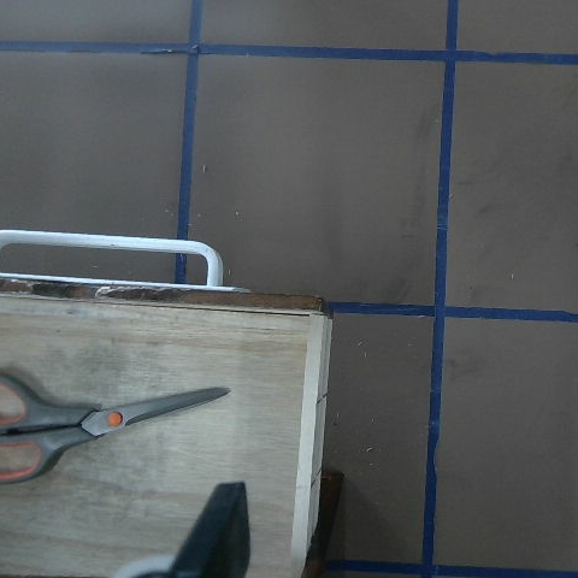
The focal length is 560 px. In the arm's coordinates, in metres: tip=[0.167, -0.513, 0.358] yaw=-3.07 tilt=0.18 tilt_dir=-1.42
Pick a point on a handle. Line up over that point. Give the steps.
Handle: at (23, 456)
Where the gripper would land: (395, 382)
Offset right in the image ≈ -0.269 m
Offset up in the image ≈ -0.038 m
Image right, in the arm's axes = (cos(yaw), sin(yaw)) = (cos(-3.07), sin(-3.07)) = (-0.997, -0.072)
Image up, in the arm's axes = (-sin(yaw), cos(yaw)) = (0.072, -0.997)
Move = offset right × image right + offset up × image up = -0.269 × (-0.997, -0.072) + (-0.038) × (0.072, -0.997) = (0.265, 0.057) m
Goal = tip + move = (0.167, -0.513) + (0.265, 0.057) = (0.432, -0.456) m
Distance to move = √(0.265² + 0.057²) = 0.271 m
Already lined up (within 0.02 m)? 0.271 ≥ 0.02, so no
